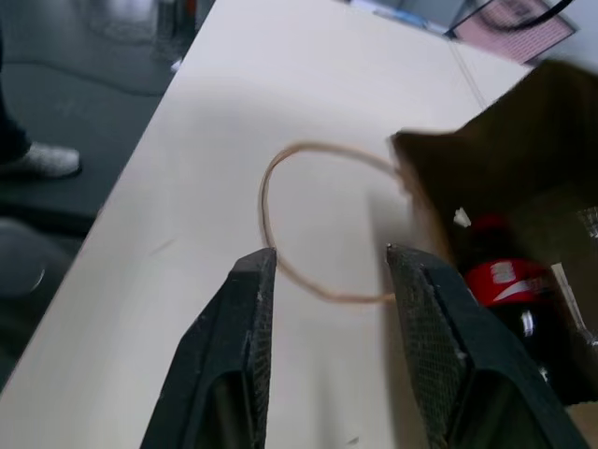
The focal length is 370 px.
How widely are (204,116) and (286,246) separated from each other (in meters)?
0.151

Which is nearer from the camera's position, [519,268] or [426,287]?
[426,287]

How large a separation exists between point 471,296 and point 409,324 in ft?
0.055

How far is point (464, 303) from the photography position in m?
0.069

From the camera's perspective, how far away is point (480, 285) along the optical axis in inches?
8.49

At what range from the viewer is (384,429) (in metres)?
0.196

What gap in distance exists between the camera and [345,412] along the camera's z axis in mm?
196

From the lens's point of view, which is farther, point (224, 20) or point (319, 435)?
point (224, 20)

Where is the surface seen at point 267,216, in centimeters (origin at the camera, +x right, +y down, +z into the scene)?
(-2.0, -0.6, 27.0)

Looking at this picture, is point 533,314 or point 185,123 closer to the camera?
point 533,314

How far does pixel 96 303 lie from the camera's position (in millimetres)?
200

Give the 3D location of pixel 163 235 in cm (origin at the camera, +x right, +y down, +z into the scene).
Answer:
(-8.5, 0.7, 23.8)

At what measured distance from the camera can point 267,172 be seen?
0.300 metres

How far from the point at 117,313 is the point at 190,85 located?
238 millimetres

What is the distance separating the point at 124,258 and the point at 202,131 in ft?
0.451

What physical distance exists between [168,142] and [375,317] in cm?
20.6

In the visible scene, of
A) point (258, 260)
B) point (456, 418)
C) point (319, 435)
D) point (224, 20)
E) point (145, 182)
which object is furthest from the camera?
point (224, 20)

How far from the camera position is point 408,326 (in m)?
0.083

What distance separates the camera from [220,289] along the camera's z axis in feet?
0.255

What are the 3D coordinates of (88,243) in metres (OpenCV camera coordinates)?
(-0.125, 0.012, 0.221)

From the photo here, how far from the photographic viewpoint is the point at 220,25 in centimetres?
44.7

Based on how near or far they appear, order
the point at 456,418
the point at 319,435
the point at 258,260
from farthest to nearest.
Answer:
the point at 319,435 → the point at 258,260 → the point at 456,418

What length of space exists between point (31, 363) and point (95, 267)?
0.058m
